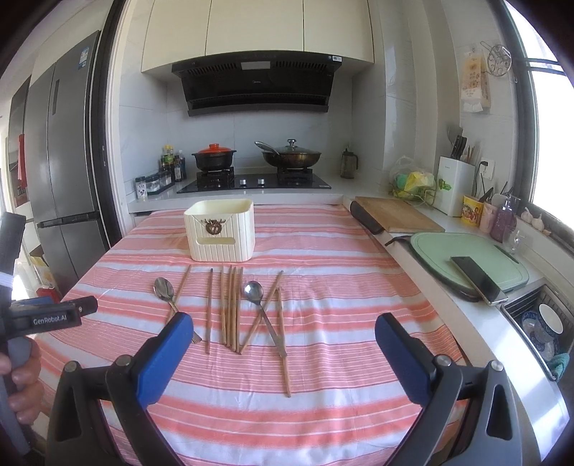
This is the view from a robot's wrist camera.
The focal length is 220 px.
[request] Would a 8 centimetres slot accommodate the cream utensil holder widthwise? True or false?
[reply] False.
